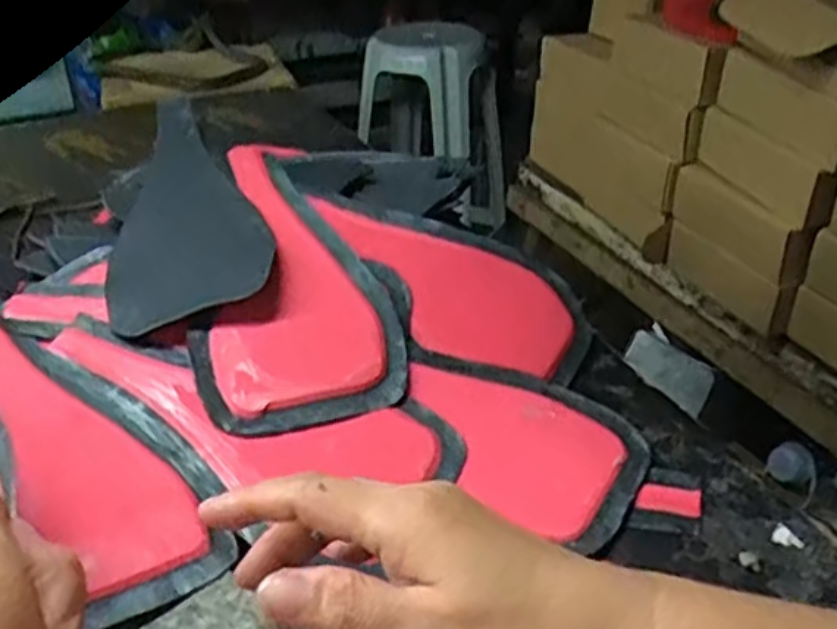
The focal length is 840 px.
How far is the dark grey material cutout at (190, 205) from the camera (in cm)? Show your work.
Edge pixels: (189, 101), (115, 333)
True span ≈ 15.2 cm
Apparent span = √((189 − 115)² + (333 − 101)²) = 244 px
Depth = focal length × true span / apparent span = 840 × 15.2 / 244 = 52.3 cm
